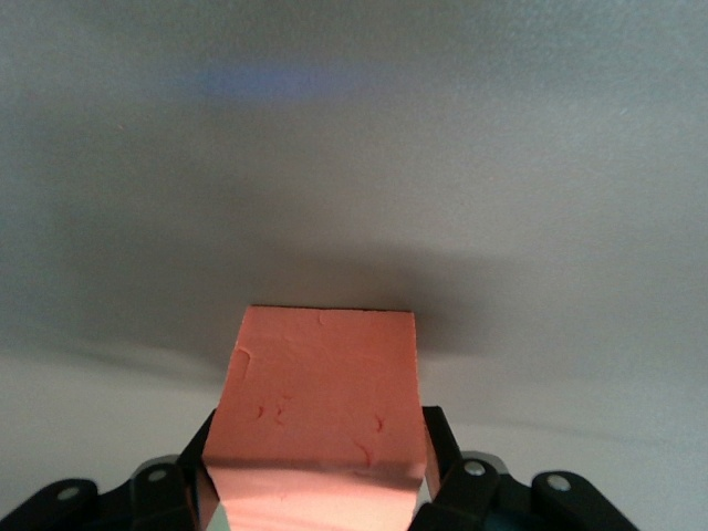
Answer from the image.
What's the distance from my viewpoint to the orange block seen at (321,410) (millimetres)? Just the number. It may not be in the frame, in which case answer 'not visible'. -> 127
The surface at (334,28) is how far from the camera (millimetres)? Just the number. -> 103
